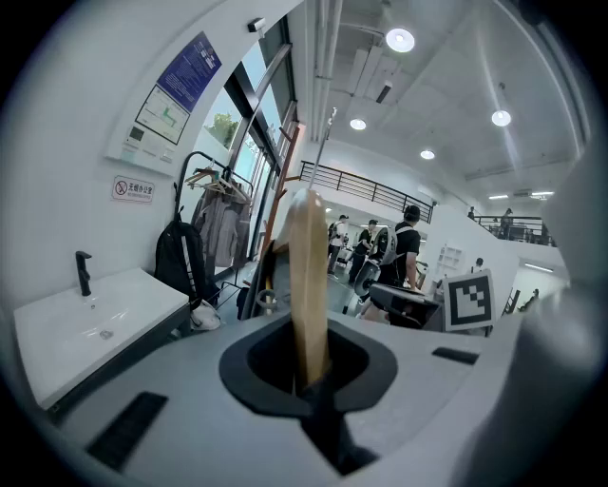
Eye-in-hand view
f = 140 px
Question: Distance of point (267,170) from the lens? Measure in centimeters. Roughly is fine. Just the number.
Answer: 302

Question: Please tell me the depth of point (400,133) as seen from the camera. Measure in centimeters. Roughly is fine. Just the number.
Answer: 363

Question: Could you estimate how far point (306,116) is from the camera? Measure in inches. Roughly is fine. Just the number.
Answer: 144

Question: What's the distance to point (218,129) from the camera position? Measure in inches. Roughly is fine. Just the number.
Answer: 47

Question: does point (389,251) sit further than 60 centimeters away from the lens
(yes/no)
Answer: yes

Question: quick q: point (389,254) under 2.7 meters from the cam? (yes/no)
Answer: yes

